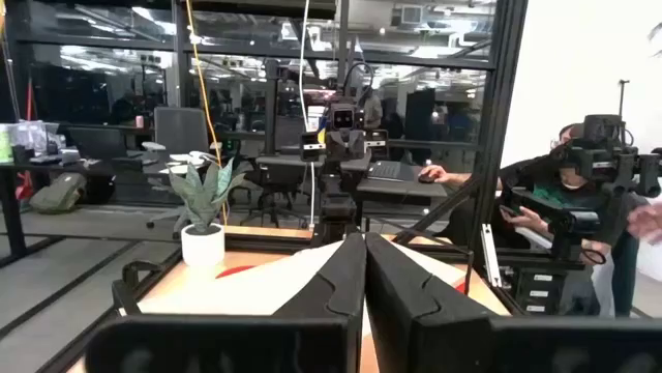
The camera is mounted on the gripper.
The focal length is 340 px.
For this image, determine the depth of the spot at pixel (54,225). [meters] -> 3.50 metres
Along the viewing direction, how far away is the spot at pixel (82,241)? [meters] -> 3.17 metres
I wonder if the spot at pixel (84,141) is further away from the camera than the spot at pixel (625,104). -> yes
